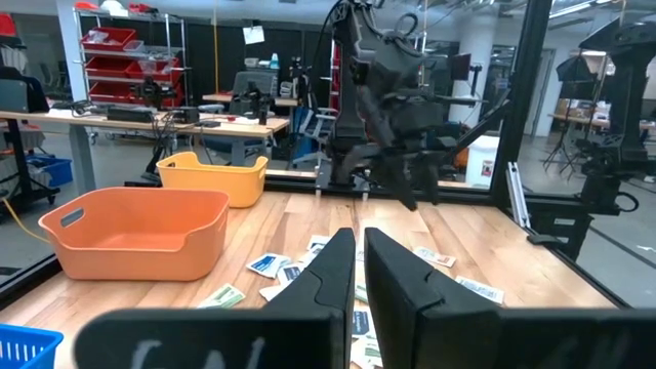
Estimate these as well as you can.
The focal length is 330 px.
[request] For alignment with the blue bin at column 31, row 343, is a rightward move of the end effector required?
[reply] no
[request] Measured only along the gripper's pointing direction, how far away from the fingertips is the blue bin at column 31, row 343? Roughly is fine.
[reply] 10 centimetres
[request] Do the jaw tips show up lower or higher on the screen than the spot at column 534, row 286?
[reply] higher
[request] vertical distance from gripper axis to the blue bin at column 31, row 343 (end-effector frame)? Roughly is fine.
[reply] 14 centimetres down
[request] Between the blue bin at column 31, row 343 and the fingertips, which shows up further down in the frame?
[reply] the blue bin at column 31, row 343
